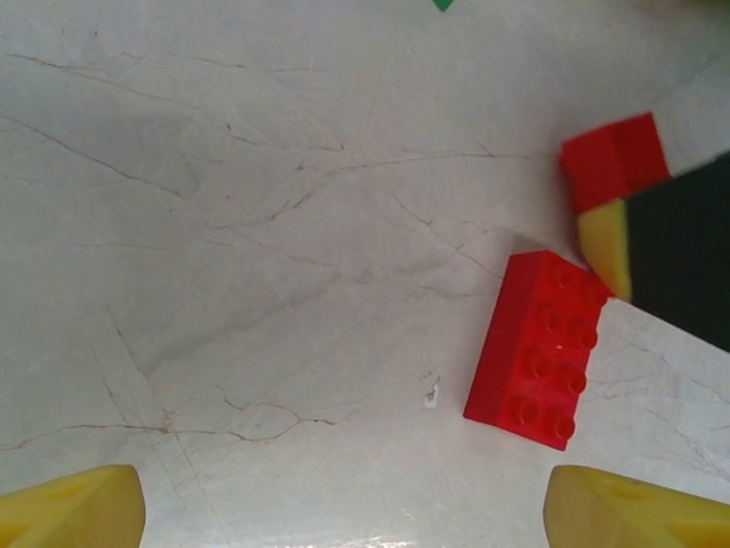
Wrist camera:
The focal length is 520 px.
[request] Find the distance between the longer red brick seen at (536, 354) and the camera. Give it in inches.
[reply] The distance from the camera to the longer red brick seen at (536, 354) is 6.8 inches.
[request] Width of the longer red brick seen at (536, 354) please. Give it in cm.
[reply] To fit around the longer red brick seen at (536, 354), the fingers should spread 3.6 centimeters.
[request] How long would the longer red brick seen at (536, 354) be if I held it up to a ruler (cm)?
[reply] The maximum extent of the longer red brick seen at (536, 354) is roughly 6.3 centimeters.
